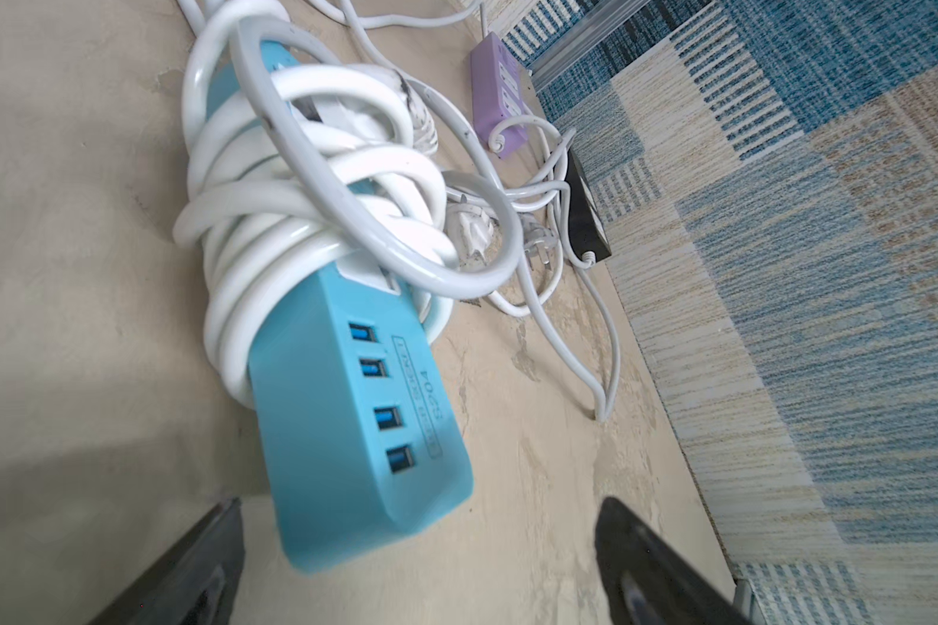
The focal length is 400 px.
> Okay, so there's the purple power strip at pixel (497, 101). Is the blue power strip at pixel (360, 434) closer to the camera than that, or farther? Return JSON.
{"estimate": "closer"}
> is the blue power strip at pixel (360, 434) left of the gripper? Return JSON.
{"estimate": true}
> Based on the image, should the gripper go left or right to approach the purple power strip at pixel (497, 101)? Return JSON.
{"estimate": "right"}
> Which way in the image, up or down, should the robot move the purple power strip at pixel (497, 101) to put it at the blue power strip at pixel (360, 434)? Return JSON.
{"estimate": "down"}
